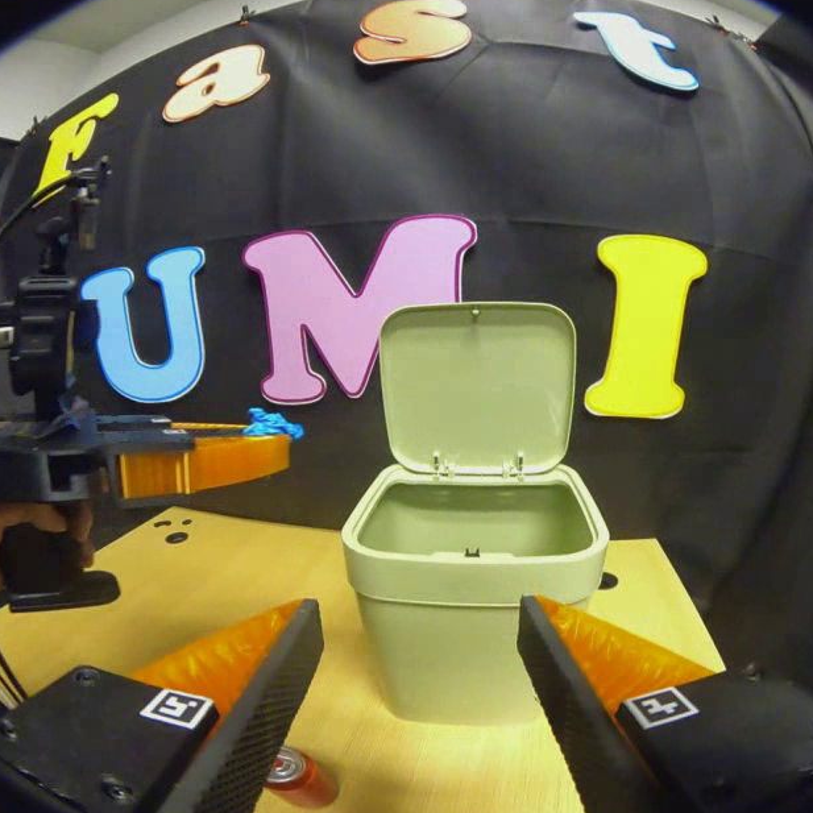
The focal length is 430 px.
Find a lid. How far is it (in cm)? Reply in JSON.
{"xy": [473, 357], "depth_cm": 39.9}
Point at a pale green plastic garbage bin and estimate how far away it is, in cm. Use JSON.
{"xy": [473, 532], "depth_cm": 49.9}
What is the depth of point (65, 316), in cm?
13.9
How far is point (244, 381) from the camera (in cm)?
64.9
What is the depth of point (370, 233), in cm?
52.3
